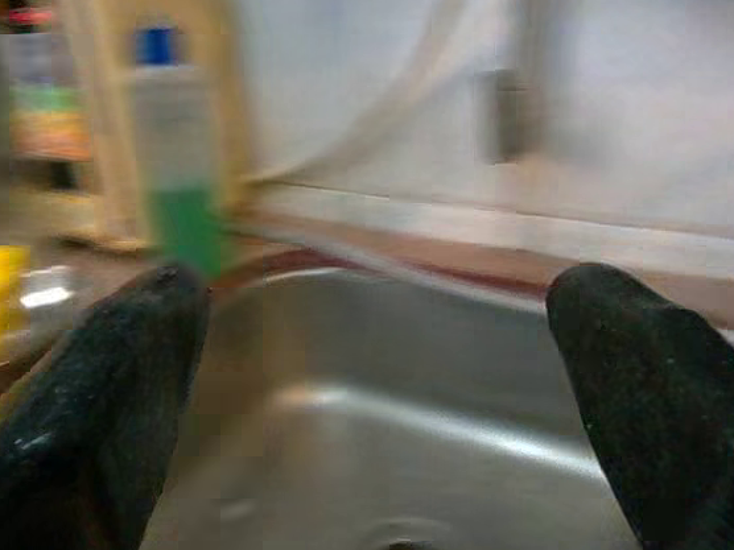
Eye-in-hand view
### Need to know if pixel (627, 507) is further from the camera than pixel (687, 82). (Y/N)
N

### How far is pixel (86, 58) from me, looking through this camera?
38.4 cm from the camera.

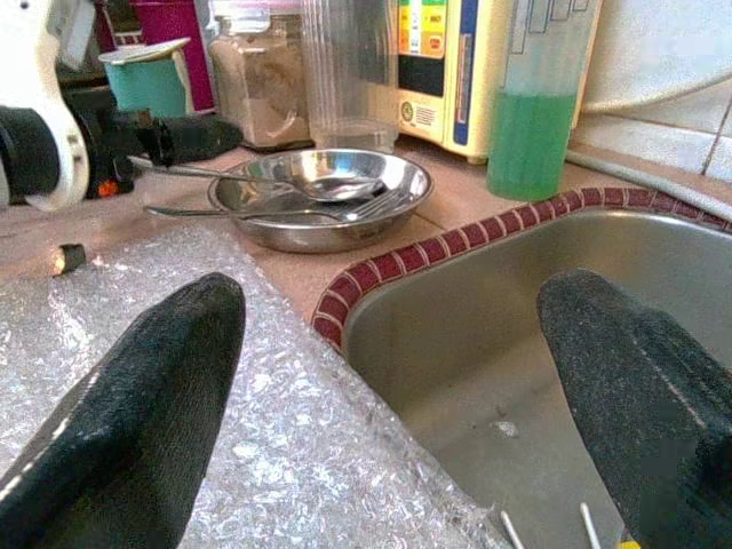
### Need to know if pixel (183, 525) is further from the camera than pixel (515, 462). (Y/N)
N

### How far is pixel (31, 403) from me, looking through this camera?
17.1 cm from the camera.

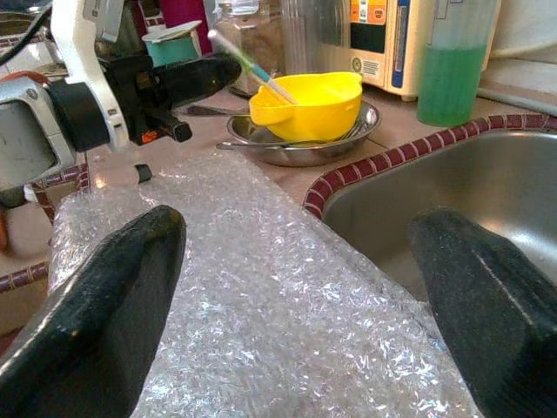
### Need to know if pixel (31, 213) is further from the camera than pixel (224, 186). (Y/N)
Y

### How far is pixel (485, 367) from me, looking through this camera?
6.9 cm from the camera.

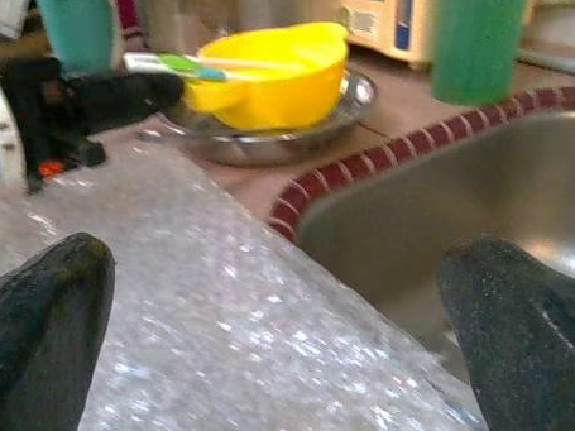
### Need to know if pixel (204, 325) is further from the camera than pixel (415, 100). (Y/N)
N

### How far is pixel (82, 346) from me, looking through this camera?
7.9 cm from the camera.

